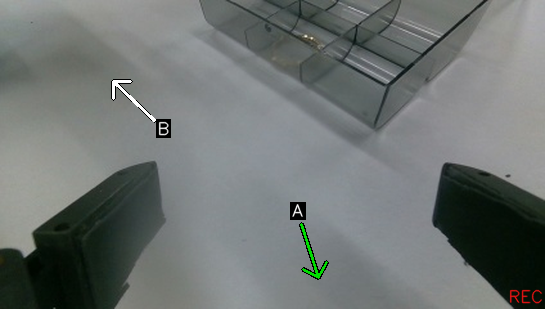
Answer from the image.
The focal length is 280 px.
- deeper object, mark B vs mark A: mark B
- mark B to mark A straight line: 22 cm
